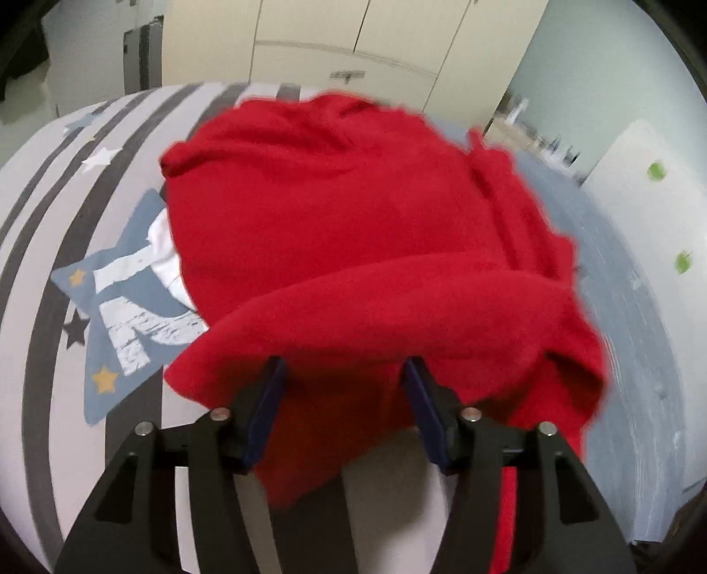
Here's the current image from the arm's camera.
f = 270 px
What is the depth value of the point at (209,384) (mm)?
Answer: 109 mm.
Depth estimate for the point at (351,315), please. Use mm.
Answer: 106 mm.
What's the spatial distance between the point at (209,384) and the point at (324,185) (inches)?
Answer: 4.8 in.
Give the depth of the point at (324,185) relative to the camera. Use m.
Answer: 0.146 m.
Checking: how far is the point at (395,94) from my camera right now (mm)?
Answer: 933 mm.
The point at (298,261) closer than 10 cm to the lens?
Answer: No.
